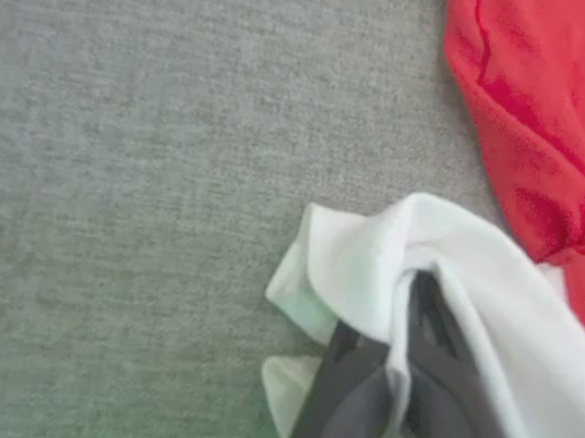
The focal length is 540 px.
the spot at pixel (347, 21) vs the spot at pixel (135, 413), which is further away
Answer: Checking the spot at pixel (347, 21) against the spot at pixel (135, 413), the farther from the camera turns out to be the spot at pixel (347, 21).
At what distance from the camera does the spot at pixel (457, 276) appear?
Answer: Relative to the camera, the spot at pixel (457, 276) sits at a depth of 88mm.
Give the 3D distance separating the spot at pixel (355, 156) and the spot at pixel (347, 21).
Answer: The distance from the spot at pixel (355, 156) to the spot at pixel (347, 21) is 31mm.
Camera-to-spot at pixel (117, 244) range?
Answer: Measured from the camera, the spot at pixel (117, 244) is 101mm away.
For this image, determine the depth of the spot at pixel (98, 288).
Answer: From the lens, the spot at pixel (98, 288) is about 99mm away.
Estimate the camera's range to the spot at pixel (123, 181).
Answer: The distance from the camera to the spot at pixel (123, 181) is 103mm.
